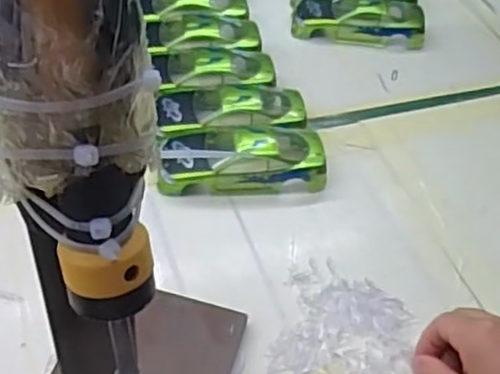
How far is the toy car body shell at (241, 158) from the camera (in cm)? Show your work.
Endpoints: (160, 163), (326, 158)
Physical size ≈ 12.9 cm
Size in pixels = √((326 - 160)² + (163 - 158)²) = 166 px
Focal length ≈ 670 px
Distance from the camera = focal length · physical size / size in pixels = 670 · 12.9 / 166 = 52.1 cm
